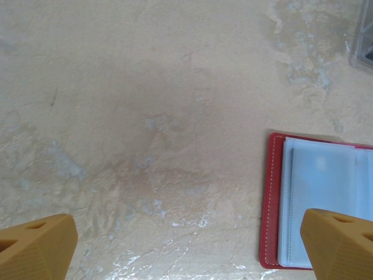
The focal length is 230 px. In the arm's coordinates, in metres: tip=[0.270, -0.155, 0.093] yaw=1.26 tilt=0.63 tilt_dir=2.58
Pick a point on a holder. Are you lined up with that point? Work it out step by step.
Holder: pixel (323, 181)
Going straight down, the gripper lands at: (166, 199)
Gap right in the image ≈ 0.124 m
Gap up in the image ≈ 0.014 m
Image right, in the arm's axes = (cos(yaw), sin(yaw)) = (cos(1.26), sin(1.26)) = (0.306, 0.952)
Image up, in the arm's axes = (-sin(yaw), cos(yaw)) = (-0.952, 0.306)
Move = gap right * image right + gap up * image up = 0.124 * (0.306, 0.952) + 0.014 * (-0.952, 0.306) = (0.025, 0.122) m
Target = tip + move = (0.270, -0.155) + (0.025, 0.122) = (0.295, -0.033) m
Distance to move = sqrt(0.025^2 + 0.122^2) = 0.125 m
Lined up (within 0.02 m)? 0.125 >= 0.02, so no
